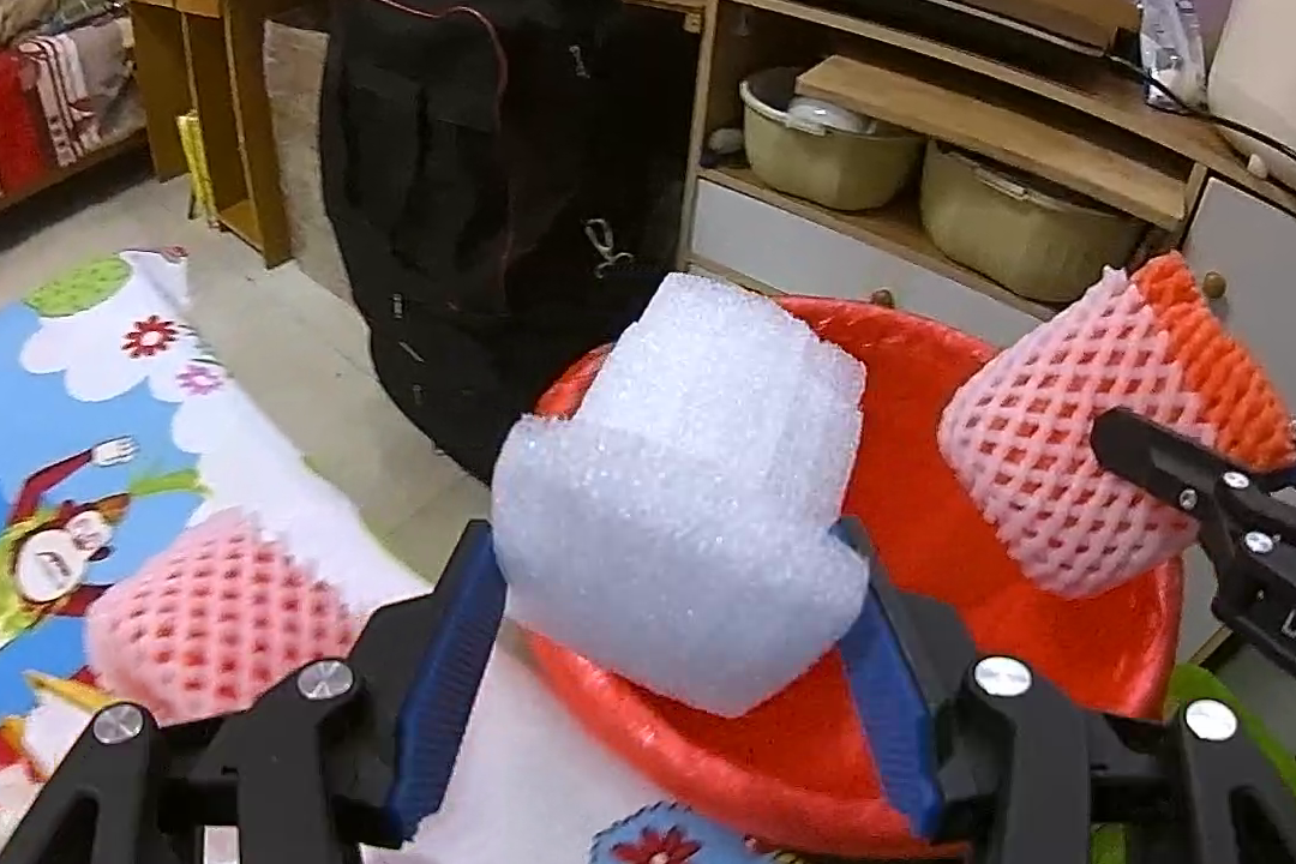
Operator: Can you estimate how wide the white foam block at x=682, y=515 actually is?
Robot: Approximately 5.6 cm.
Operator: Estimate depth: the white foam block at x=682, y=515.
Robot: Approximately 10.0 cm.
